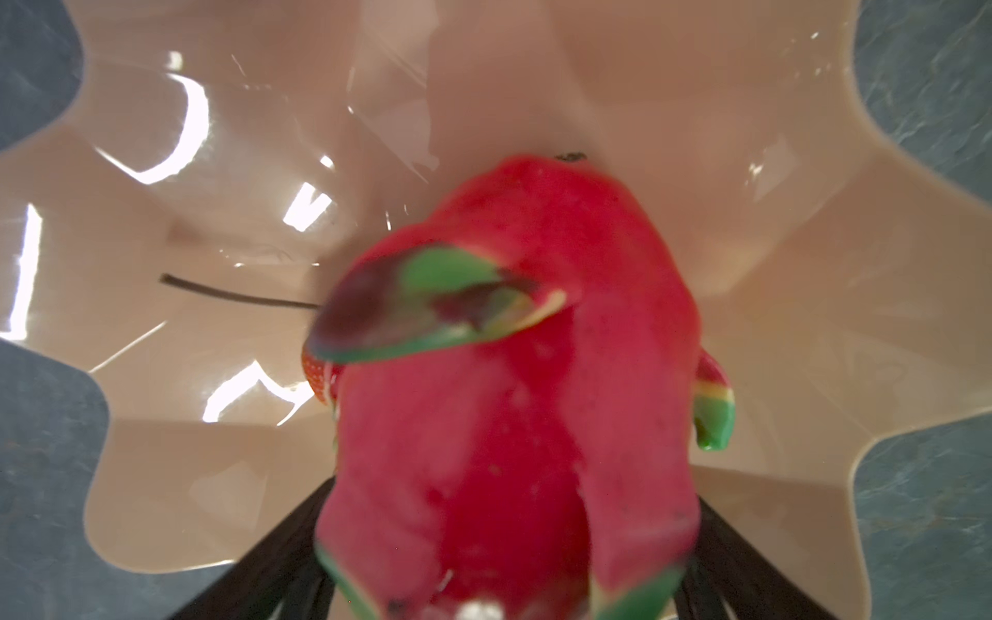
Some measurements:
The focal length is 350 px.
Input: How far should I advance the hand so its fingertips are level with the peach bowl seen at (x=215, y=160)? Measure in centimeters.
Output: Close to 5 centimeters.
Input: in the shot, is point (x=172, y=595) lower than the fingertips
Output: Yes.
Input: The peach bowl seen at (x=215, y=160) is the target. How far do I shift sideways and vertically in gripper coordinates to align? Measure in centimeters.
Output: You'd move 8 centimeters left and 8 centimeters up.
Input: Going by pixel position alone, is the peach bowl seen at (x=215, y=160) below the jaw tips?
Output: No.
